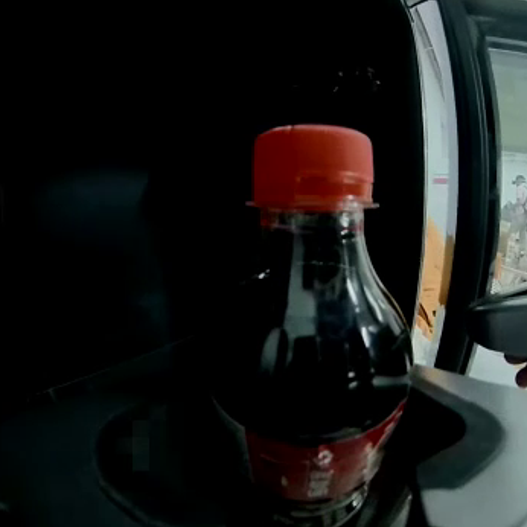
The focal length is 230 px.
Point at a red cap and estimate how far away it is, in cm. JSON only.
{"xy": [313, 166], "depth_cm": 7.8}
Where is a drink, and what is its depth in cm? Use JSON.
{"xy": [317, 354], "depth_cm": 7.9}
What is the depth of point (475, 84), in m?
0.13
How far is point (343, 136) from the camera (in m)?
0.08
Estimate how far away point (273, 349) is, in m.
0.08
